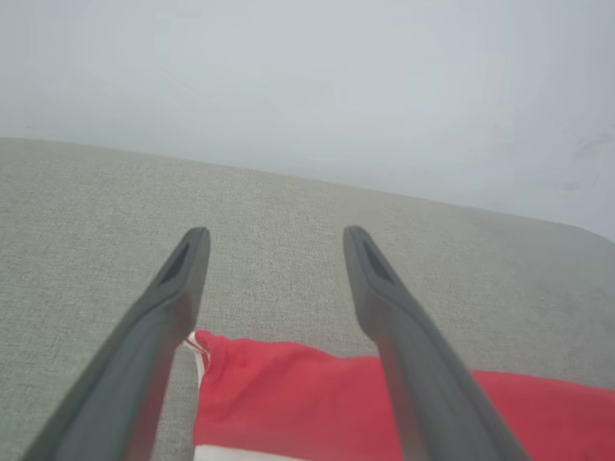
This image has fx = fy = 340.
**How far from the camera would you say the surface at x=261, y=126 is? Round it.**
about 62cm

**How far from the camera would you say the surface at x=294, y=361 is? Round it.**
about 23cm

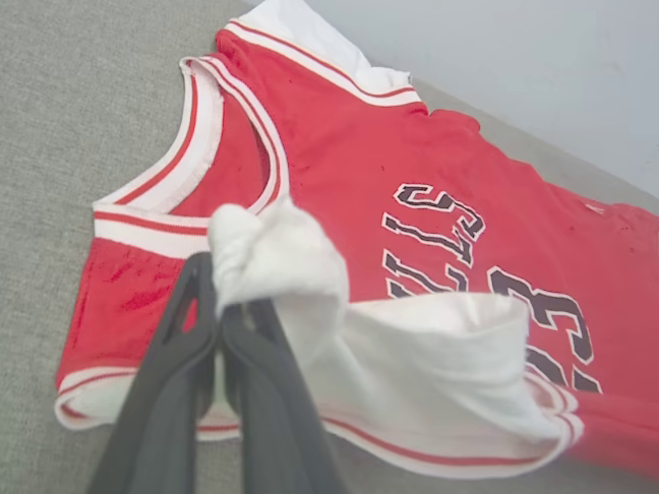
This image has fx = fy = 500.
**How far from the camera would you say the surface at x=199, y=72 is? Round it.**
about 31cm

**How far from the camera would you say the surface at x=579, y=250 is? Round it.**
about 42cm

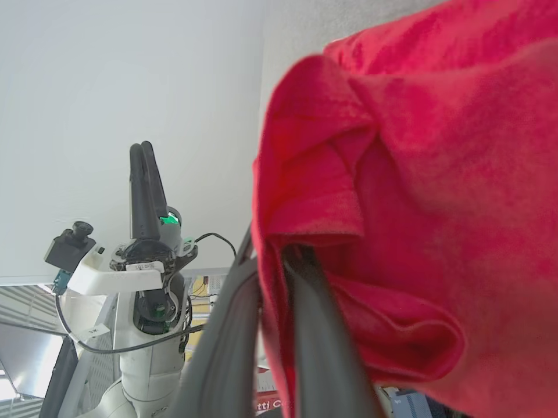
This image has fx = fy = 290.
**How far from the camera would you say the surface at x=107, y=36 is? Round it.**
about 55cm

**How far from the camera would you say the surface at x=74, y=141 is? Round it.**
about 57cm

